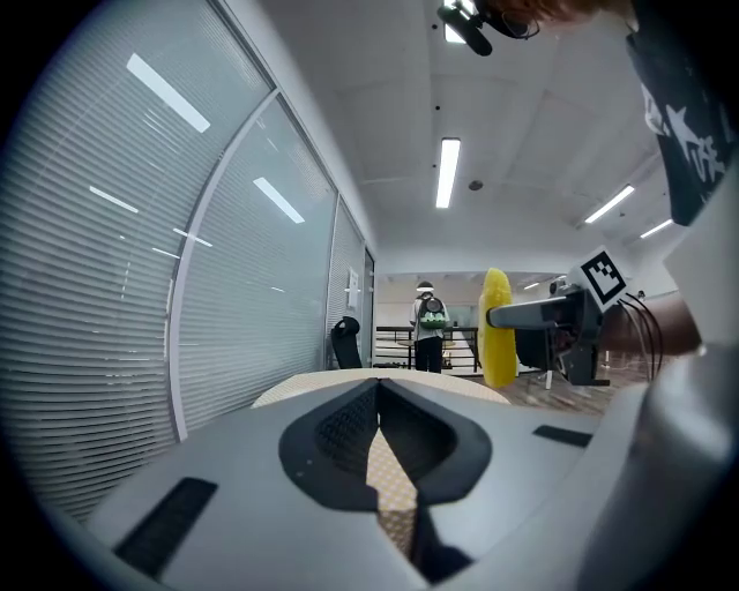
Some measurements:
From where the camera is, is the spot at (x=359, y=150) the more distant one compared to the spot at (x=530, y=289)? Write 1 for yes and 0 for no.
0
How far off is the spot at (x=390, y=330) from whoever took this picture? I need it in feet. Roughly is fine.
14 feet
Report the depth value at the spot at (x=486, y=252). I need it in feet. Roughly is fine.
11 feet
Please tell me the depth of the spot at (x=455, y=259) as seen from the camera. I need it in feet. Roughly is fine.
11 feet
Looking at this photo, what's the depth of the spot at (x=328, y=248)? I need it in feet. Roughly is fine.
5 feet
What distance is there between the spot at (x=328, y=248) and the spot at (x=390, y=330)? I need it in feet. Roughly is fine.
10 feet
